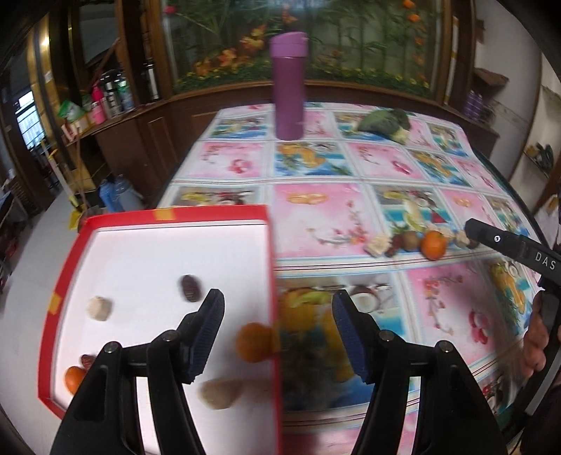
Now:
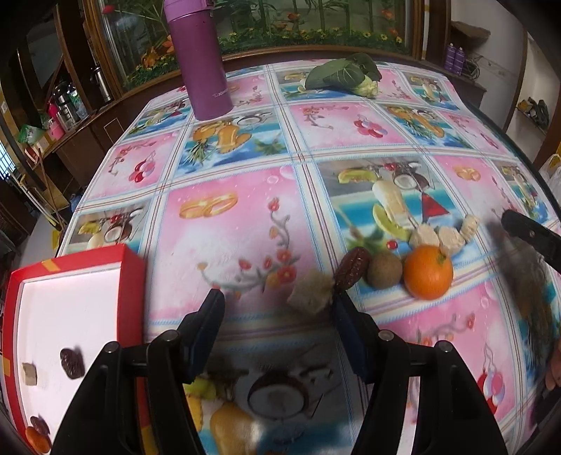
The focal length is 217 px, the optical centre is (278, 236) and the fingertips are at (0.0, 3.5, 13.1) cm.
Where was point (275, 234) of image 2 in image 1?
[352, 219]
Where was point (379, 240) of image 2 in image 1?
[407, 229]
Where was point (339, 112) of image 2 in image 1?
[381, 153]
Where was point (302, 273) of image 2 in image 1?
[370, 239]
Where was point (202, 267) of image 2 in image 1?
[311, 231]
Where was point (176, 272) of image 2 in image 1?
[292, 232]
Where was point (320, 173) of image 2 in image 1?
[374, 190]
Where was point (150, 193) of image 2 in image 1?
[256, 183]
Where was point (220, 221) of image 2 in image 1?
[317, 208]
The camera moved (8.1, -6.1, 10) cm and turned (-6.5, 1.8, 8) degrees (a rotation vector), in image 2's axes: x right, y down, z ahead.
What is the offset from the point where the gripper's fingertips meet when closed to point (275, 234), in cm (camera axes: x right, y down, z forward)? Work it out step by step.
Same point in image 1: (352, 219)
Lens distortion: too large to triangulate
Estimated depth ≈ 15.4 cm
Right of the camera = (x − centre x) × depth ÷ focal length = (275 − 278) × 15.4 ÷ 217 = -0.2 cm
Down from the camera = (y − centre y) × depth ÷ focal length = (234 − 236) × 15.4 ÷ 217 = -0.1 cm
Offset = (right, down, depth) − fingertips = (-0.2, -0.1, 15.4) − (0.0, 3.5, 13.1) = (-0.2, -3.6, 2.3) cm
If I closed now, would that point be between the fingertips? no
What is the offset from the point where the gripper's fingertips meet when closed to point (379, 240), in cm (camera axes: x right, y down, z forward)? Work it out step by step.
Same point in image 1: (407, 229)
Lens distortion: too large to triangulate
Estimated depth ≈ 14.2 cm
Right of the camera ≈ 7.2 cm
Down from the camera ≈ 0.3 cm
Offset = (right, down, depth) − fingertips = (7.2, 0.3, 14.2) − (0.0, 3.5, 13.1) = (7.2, -3.2, 1.1) cm
If I closed now, would that point be between the fingertips? no
